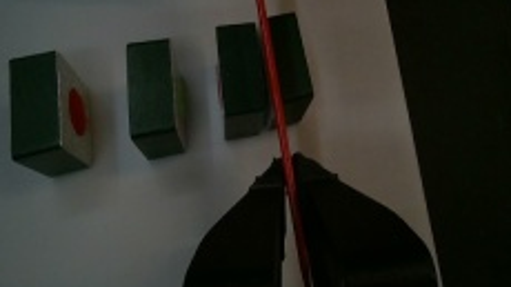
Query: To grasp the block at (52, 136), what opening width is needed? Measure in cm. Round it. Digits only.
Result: 3
